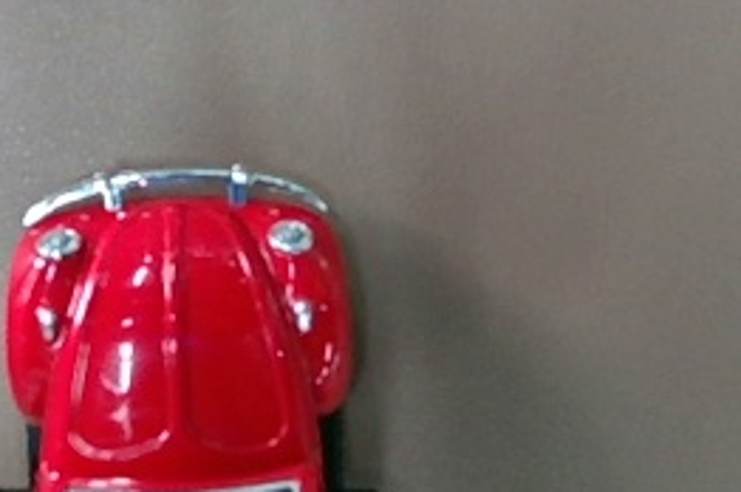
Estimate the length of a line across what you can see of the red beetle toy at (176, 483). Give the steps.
True size ~ 3.6 cm
Opposite edges: (35, 483), (326, 483)
Apparent size = 326 - 35 = 291 px
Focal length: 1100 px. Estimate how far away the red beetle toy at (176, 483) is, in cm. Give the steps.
Distance = focal length * true size / apparent size = 1100 * 3.6 / 291 = 13.6 cm
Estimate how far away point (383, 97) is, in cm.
16.4
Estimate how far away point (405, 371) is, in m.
0.169
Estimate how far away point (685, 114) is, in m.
0.164
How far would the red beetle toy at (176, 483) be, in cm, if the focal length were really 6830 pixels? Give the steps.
Distance = focal length * true size / apparent size = 6830 * 3.6 / 291 = 84.5 cm
